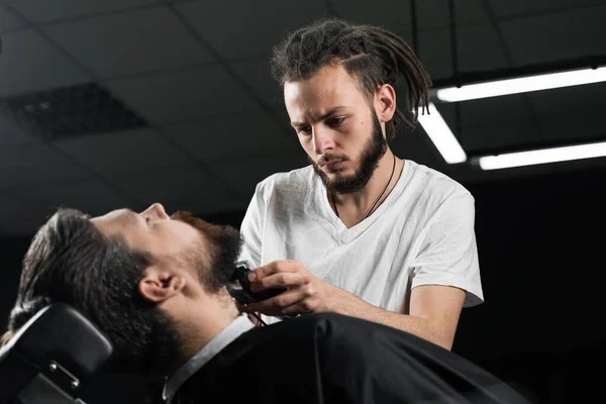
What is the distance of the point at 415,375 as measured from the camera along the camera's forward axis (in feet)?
4.00

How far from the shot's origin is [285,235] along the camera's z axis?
6.96 feet

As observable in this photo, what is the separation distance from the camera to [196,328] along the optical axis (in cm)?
140

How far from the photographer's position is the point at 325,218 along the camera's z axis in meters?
2.10

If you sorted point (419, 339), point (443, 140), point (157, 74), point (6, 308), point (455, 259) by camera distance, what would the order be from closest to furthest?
1. point (419, 339)
2. point (455, 259)
3. point (443, 140)
4. point (157, 74)
5. point (6, 308)

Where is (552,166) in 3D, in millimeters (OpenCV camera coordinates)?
(1684, -242, 5211)

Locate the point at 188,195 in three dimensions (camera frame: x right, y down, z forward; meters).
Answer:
(-0.87, -0.05, 5.86)

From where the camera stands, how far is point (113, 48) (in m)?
4.52

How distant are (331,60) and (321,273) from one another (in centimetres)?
56

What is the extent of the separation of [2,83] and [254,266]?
11.1 feet

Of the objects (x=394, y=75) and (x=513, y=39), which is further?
(x=513, y=39)

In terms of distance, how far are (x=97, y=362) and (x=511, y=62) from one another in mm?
3768

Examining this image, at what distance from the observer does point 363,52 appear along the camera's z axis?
211 centimetres

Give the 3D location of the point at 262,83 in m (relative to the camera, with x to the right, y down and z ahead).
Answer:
(-0.25, -0.73, 4.73)

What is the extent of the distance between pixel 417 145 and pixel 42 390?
4.32m

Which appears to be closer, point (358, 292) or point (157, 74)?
point (358, 292)

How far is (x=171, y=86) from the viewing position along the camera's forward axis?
4746 millimetres

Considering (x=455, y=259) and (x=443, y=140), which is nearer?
(x=455, y=259)

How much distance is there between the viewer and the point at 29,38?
4.43 m

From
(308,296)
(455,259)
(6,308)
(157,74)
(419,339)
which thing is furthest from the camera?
(6,308)

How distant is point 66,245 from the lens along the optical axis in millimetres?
1376

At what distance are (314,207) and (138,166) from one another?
11.8 feet

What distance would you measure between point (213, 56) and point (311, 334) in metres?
3.52
